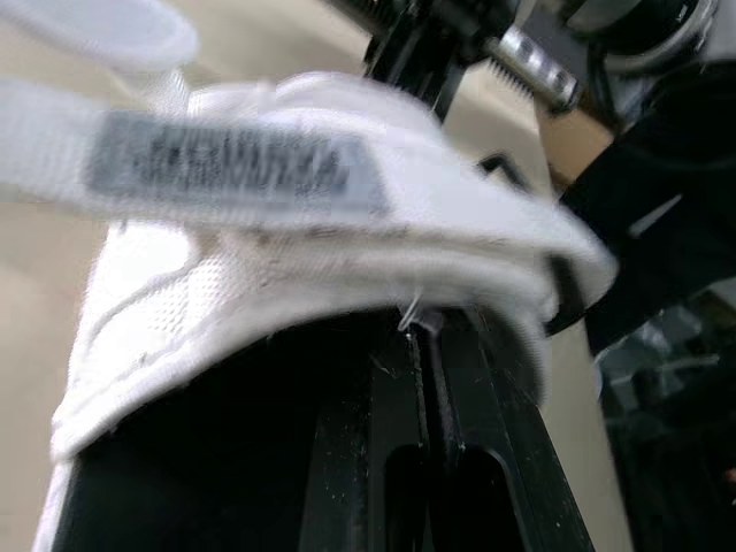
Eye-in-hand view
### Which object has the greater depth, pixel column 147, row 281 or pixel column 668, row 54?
pixel column 668, row 54

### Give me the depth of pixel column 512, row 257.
about 7.2 centimeters

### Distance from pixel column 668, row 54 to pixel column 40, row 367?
about 32.9 centimeters

